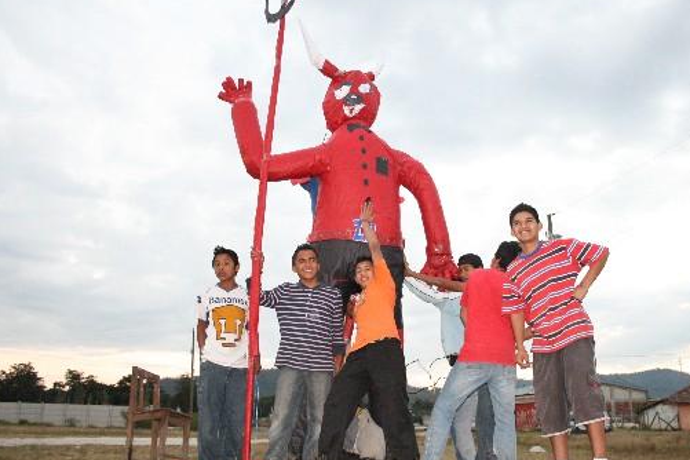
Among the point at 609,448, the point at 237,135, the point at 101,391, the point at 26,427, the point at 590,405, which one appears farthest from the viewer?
the point at 101,391

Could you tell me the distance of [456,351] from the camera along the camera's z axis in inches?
201

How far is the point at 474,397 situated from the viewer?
183 inches

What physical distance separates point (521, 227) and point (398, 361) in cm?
110

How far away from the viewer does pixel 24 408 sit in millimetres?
31050

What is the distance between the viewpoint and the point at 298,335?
441 centimetres

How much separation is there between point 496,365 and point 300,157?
87.6 inches

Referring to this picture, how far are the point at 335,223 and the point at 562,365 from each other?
196 centimetres

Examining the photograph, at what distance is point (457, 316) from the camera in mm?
5262

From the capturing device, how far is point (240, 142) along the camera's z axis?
5.46 meters

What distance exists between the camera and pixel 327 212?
5168mm

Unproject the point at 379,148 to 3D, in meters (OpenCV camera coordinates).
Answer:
(0.28, -0.66, 5.44)

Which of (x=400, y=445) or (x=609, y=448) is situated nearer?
(x=400, y=445)

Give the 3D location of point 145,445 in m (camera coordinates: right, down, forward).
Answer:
(-3.39, 3.66, 11.59)

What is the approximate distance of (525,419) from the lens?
3475 centimetres

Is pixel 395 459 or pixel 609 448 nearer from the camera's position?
pixel 395 459

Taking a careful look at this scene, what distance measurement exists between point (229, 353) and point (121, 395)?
3962 cm

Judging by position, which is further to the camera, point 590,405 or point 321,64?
point 321,64

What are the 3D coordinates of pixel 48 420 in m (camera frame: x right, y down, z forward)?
(-13.57, 8.75, 31.45)

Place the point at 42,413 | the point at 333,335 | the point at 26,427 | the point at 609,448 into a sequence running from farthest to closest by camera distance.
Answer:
the point at 42,413, the point at 26,427, the point at 609,448, the point at 333,335

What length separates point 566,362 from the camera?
3787mm

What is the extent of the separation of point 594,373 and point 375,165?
2.34 m

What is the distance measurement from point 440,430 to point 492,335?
67cm
